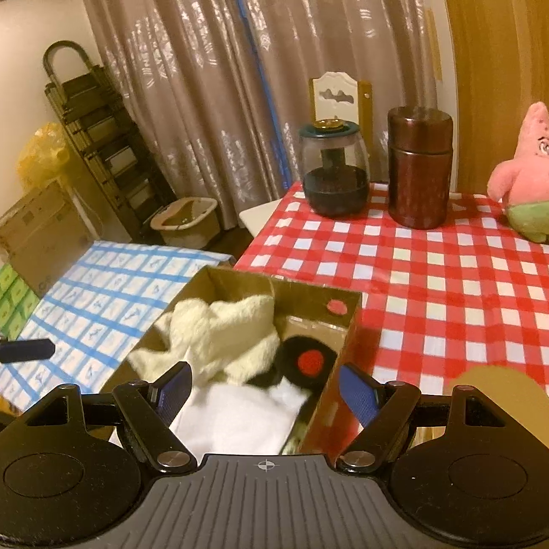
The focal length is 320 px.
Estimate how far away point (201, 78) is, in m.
1.402
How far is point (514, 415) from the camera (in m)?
0.135
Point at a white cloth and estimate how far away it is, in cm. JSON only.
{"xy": [235, 340], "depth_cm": 32.1}
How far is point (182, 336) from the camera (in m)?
0.302
